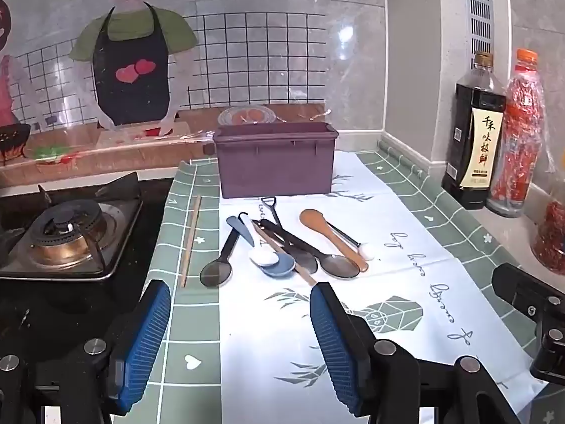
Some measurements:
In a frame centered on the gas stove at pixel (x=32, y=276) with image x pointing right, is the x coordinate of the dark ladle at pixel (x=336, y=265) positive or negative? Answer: positive
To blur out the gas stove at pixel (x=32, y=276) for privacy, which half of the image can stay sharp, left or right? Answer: right
